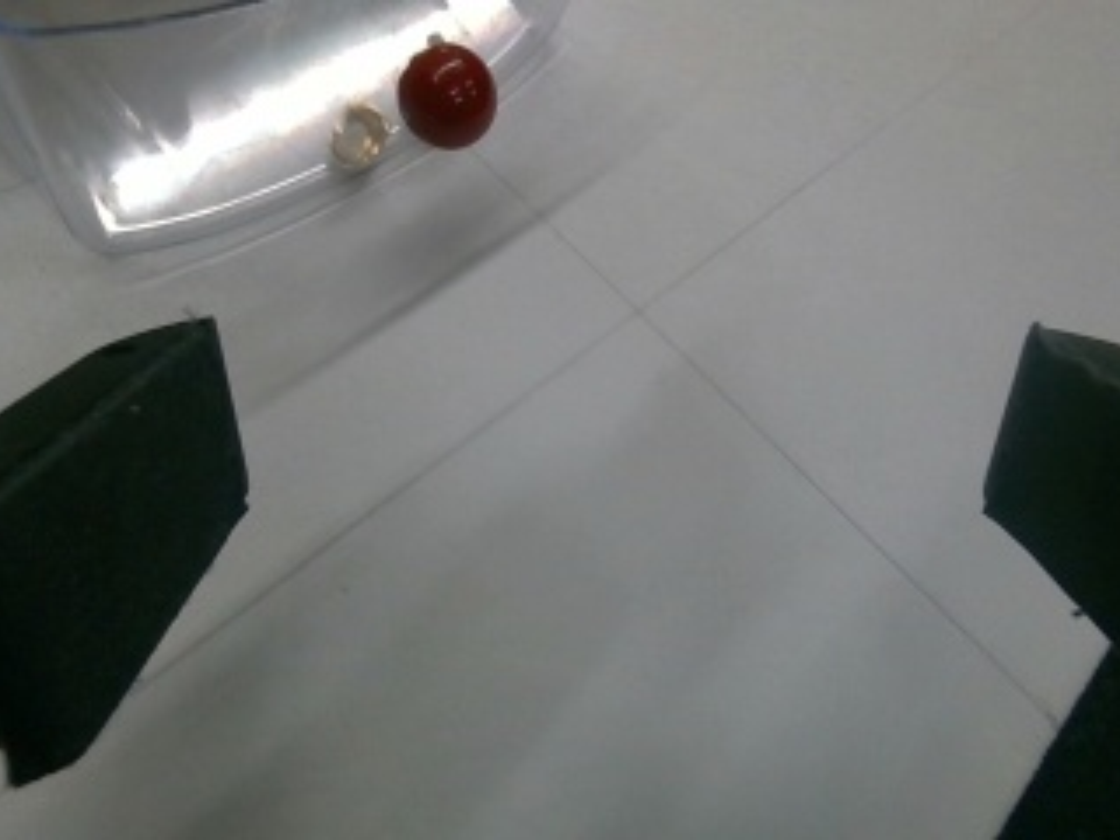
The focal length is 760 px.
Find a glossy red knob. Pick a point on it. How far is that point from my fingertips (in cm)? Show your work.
Where the fingertips would meet: at (597, 387), depth ≈ 10.8 cm
Glossy red knob: at (446, 85), depth ≈ 12.8 cm
Ahead = object depth − fingertip depth = 12.8 − 10.8 = 2.0 cm
Right of the fingertips ≈ -2.5 cm
Down from the fingertips ≈ -5.2 cm
Distance = √(ahead² + right² + down²) = √(2.0² + (-2.5)² + (-5.2)²) = 6.1 cm
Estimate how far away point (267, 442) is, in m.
0.130
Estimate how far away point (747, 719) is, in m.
0.124
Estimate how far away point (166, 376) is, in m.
0.071
